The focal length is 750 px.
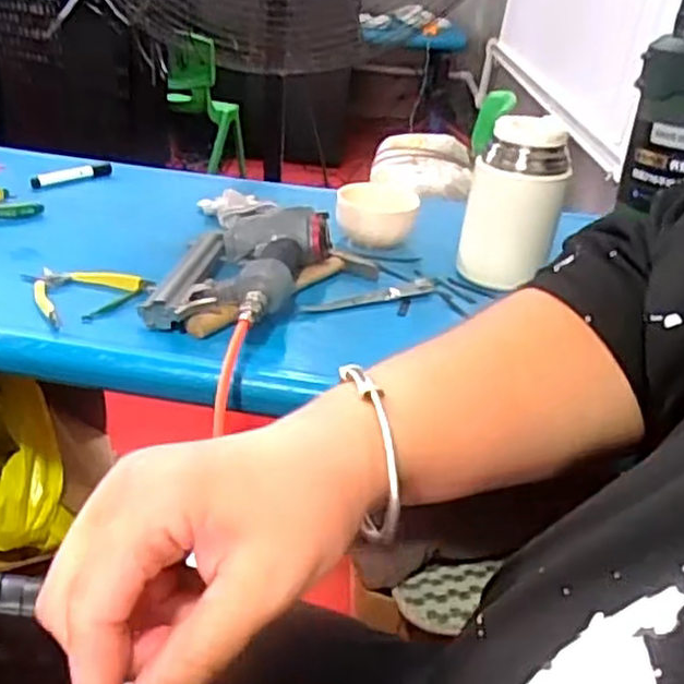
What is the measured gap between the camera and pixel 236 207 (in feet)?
3.37

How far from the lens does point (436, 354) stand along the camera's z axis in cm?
31.9

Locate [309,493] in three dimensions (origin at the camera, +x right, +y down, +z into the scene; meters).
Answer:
(-0.011, 0.049, 0.241)

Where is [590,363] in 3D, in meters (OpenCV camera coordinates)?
(0.101, 0.009, 0.324)

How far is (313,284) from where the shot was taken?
86.8 cm

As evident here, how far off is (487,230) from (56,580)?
766 mm

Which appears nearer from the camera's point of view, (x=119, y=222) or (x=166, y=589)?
(x=166, y=589)

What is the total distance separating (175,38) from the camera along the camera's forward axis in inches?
97.59

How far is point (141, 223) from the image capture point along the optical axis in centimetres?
99.0

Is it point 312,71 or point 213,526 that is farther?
point 312,71

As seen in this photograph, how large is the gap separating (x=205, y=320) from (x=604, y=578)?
1.850ft

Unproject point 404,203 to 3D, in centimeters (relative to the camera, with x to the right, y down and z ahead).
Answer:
(7.6, -17.6, 97.2)

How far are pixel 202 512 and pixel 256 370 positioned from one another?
0.46 m

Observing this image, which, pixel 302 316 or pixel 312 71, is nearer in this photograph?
pixel 302 316

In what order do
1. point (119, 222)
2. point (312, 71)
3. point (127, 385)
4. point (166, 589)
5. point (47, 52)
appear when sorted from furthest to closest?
1. point (47, 52)
2. point (312, 71)
3. point (119, 222)
4. point (127, 385)
5. point (166, 589)

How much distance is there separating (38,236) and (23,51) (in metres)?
1.08

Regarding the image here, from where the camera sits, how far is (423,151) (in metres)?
2.12

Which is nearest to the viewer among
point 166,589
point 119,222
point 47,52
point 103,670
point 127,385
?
point 103,670

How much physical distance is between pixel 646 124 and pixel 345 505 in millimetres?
635

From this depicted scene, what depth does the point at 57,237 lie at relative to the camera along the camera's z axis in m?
0.91

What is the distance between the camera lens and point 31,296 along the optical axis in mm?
757

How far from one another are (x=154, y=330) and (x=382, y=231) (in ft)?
1.17

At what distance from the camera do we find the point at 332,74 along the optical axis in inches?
52.81
